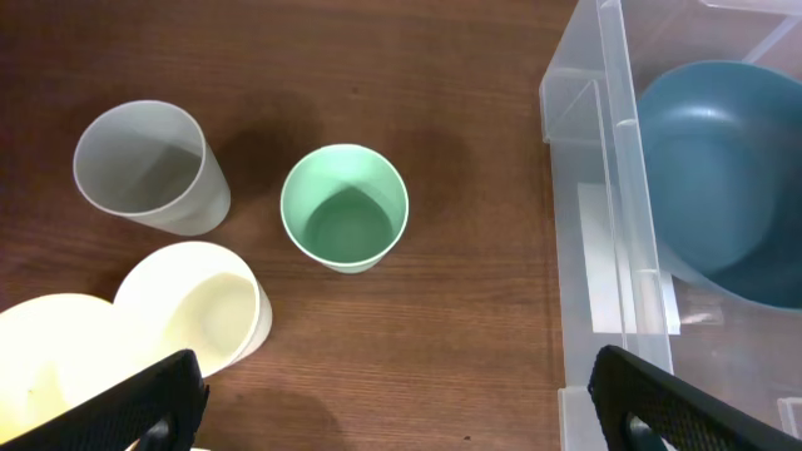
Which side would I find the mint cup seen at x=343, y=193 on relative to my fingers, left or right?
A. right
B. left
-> B.
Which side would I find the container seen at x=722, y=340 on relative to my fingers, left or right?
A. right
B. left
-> A.
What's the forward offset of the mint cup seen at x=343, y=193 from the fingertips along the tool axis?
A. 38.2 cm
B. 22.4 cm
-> B.
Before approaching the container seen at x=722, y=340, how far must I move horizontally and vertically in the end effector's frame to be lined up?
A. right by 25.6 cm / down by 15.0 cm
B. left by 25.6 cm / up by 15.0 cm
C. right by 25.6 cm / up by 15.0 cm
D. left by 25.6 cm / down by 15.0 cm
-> A.
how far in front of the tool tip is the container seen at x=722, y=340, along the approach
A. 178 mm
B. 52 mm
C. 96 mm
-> A.
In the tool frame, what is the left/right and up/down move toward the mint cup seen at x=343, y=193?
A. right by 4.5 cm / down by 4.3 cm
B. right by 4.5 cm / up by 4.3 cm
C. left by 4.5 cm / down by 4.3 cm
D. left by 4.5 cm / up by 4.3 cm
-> C.
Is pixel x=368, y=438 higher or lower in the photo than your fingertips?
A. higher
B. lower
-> B.
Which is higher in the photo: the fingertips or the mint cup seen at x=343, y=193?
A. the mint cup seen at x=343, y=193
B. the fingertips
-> A.
